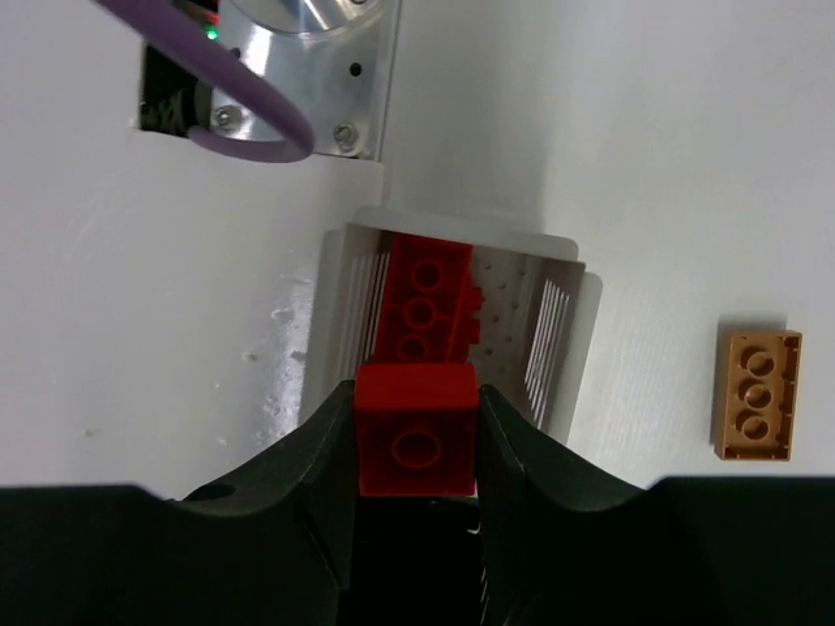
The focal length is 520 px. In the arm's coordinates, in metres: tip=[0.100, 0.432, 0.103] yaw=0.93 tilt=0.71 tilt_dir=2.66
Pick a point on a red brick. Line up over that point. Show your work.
Red brick: pixel (419, 450)
Going straight down, the gripper lands at: (417, 393)
Error right in the picture ≈ 0.003 m
Error up in the picture ≈ -0.009 m
Picture right, in the arm's axes = (cos(yaw), sin(yaw)) = (cos(0.93), sin(0.93)) = (0.598, 0.802)
Picture up, in the arm's axes = (-sin(yaw), cos(yaw)) = (-0.802, 0.598)
Move = error right × picture right + error up × picture up = 0.003 × (0.598, 0.802) + (-0.009) × (-0.802, 0.598) = (0.009, -0.003) m
New position = tip + move = (0.100, 0.432) + (0.009, -0.003) = (0.109, 0.429) m
Length of the move = √(0.009² + (-0.003)²) = 0.009 m
Lined up before the move (within 0.02 m)? 0.009 < 0.02, so yes
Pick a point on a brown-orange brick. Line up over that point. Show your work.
Brown-orange brick: pixel (754, 394)
Going straight down, the gripper lands at: (417, 393)
Error right in the picture ≈ 0.150 m
Error up in the picture ≈ -0.030 m
Picture right, in the arm's axes = (cos(yaw), sin(yaw)) = (cos(0.93), sin(0.93)) = (0.598, 0.802)
Picture up, in the arm's axes = (-sin(yaw), cos(yaw)) = (-0.802, 0.598)
Move = error right × picture right + error up × picture up = 0.150 × (0.598, 0.802) + (-0.030) × (-0.802, 0.598) = (0.114, 0.102) m
New position = tip + move = (0.100, 0.432) + (0.114, 0.102) = (0.214, 0.534) m
Length of the move = √(0.114² + 0.102²) = 0.153 m
Lined up before the move (within 0.02 m)? 0.153 ≥ 0.02, so no
